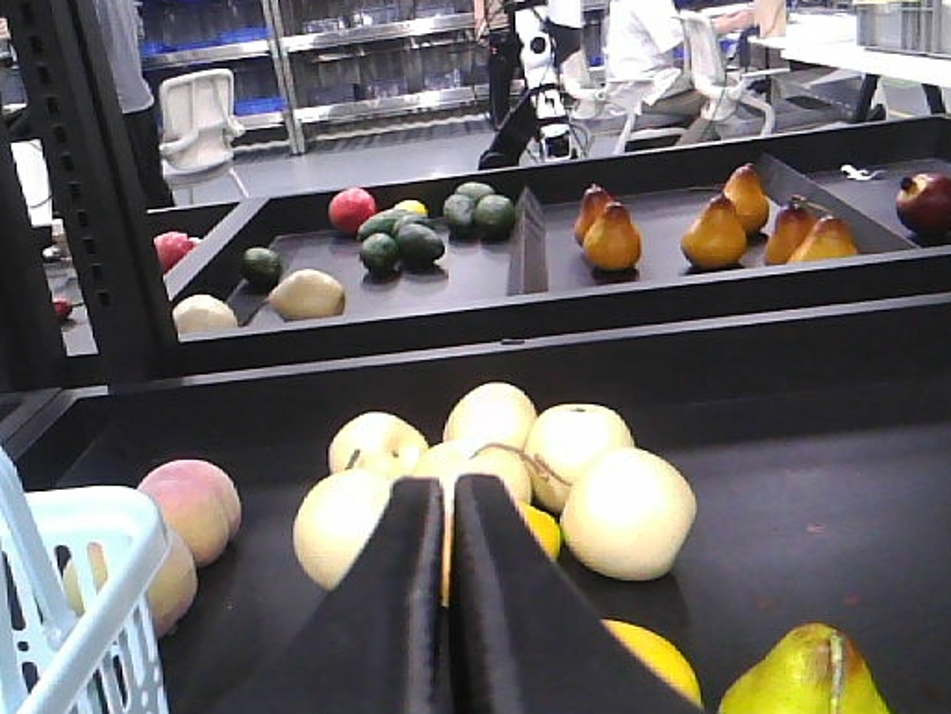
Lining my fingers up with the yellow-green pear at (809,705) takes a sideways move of 154 millimeters right.
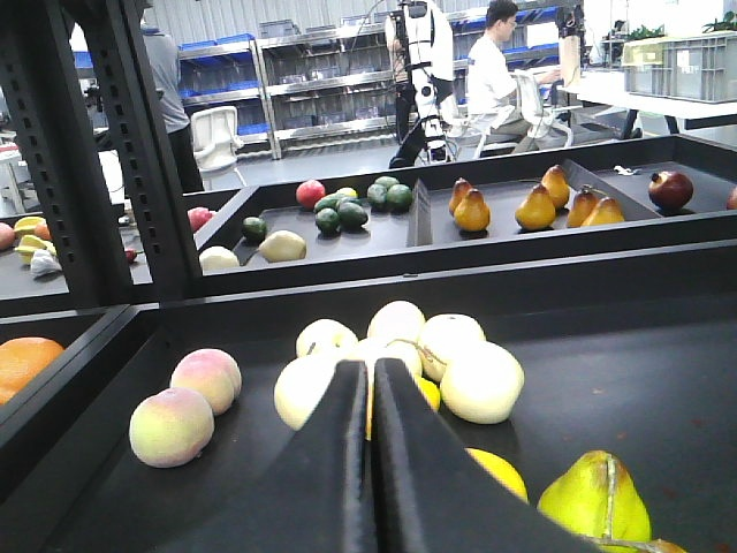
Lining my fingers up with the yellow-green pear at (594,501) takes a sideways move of 154 millimeters right.
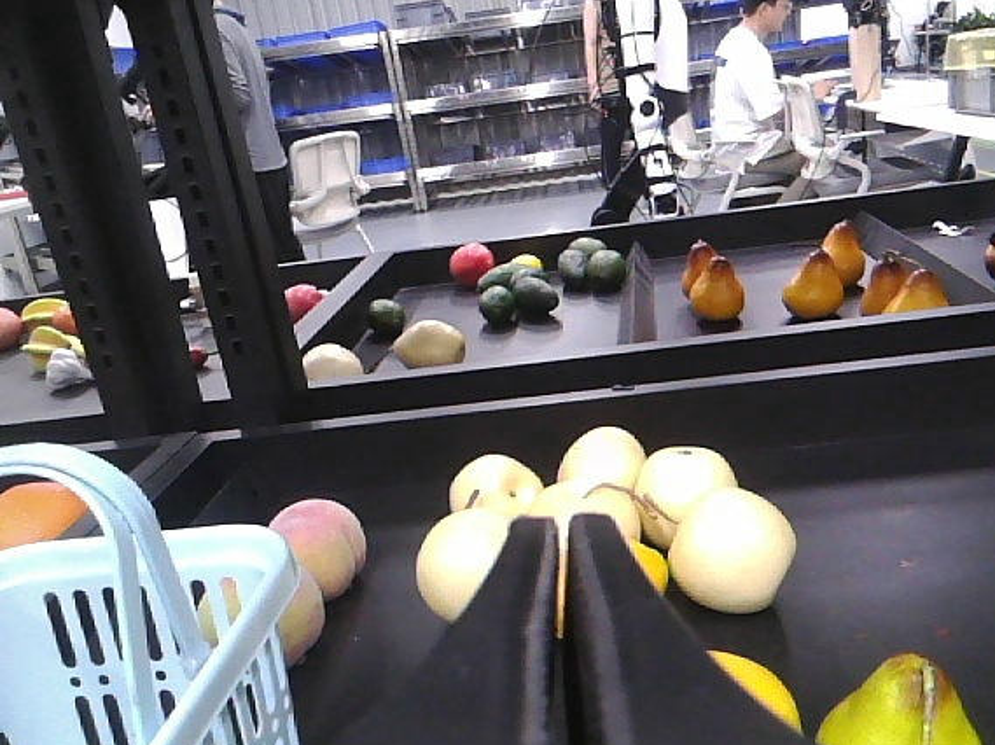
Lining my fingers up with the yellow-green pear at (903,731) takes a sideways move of 154 millimeters right.
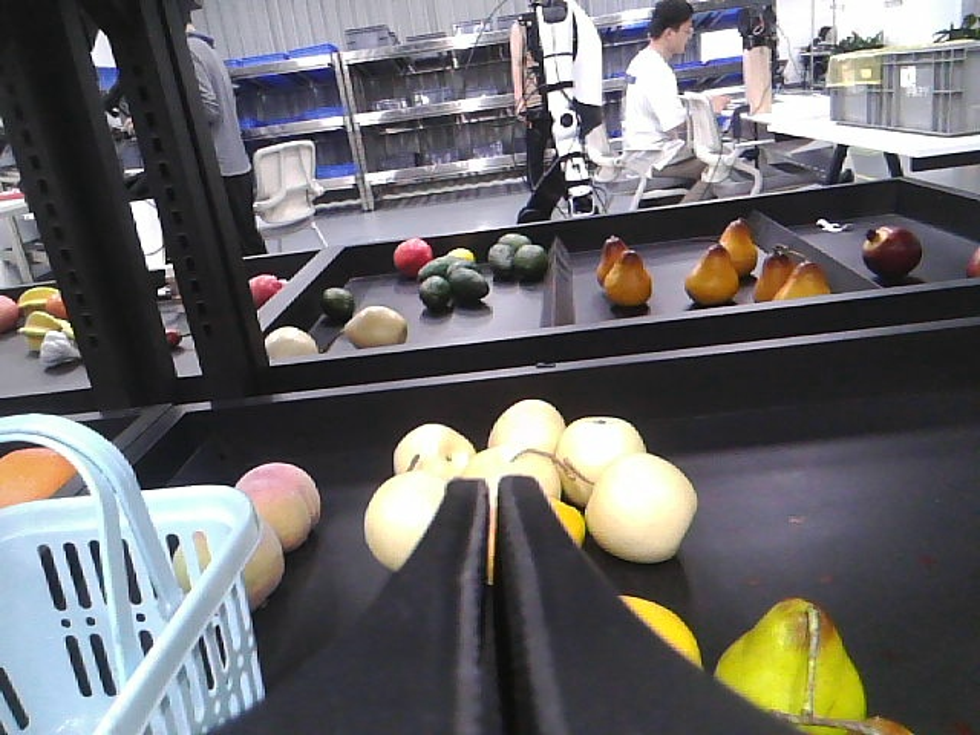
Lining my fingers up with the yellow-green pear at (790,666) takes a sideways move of 154 millimeters right.
